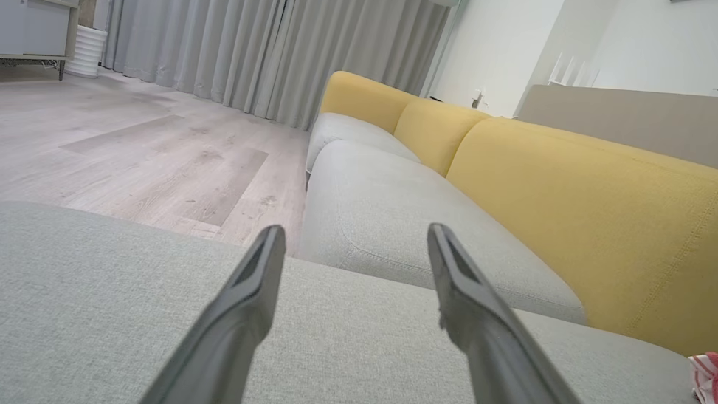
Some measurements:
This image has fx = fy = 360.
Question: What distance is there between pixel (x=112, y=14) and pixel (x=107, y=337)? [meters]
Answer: ~3.97 m

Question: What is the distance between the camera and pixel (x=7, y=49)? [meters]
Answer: It's roughly 1.79 m from the lens.

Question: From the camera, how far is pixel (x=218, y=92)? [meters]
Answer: Estimated at 3.46 m.

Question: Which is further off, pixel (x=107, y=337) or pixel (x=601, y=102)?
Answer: Pixel (x=601, y=102) is the more distant one.

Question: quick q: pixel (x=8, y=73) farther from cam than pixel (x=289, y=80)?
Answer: no

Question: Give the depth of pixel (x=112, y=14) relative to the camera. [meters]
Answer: 3.13 m from the camera.

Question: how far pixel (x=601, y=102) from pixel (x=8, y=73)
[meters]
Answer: Looks like 3.13 m.

